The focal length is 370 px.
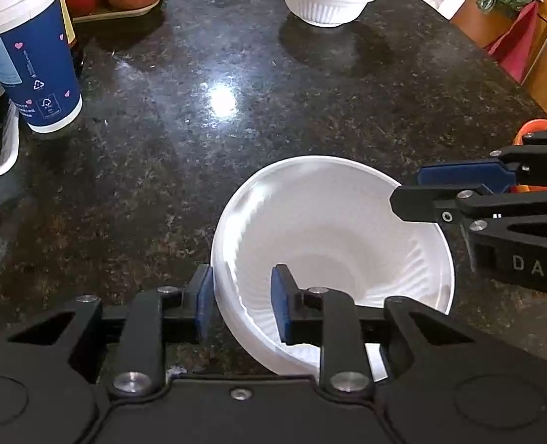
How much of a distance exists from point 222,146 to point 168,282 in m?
0.123

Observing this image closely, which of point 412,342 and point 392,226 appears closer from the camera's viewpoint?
point 412,342

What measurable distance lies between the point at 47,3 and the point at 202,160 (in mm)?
178

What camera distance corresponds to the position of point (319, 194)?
20.4 cm

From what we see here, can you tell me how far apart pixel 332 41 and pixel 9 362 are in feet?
1.412

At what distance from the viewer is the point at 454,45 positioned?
428mm

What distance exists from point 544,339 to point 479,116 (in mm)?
246

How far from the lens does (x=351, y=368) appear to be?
6.8 cm

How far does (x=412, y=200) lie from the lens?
0.566ft

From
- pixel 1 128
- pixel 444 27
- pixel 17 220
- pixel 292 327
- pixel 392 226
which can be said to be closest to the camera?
pixel 292 327

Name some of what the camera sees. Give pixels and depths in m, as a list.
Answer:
- black granite counter [165,142]: 0.296 m
- blue paper cup [27,49]: 0.207 m
- white ribbed bowl [328,222]: 0.209 m

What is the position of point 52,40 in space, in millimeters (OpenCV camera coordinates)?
(-171, -139, 223)

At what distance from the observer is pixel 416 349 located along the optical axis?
0.236 feet

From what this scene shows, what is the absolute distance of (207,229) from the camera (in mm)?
260

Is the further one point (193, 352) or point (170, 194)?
point (170, 194)

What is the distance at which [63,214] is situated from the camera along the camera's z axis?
252 millimetres

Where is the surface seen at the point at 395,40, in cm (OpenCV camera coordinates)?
(16.1, -22.7, 41.1)

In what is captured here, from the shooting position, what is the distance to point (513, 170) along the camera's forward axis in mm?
158
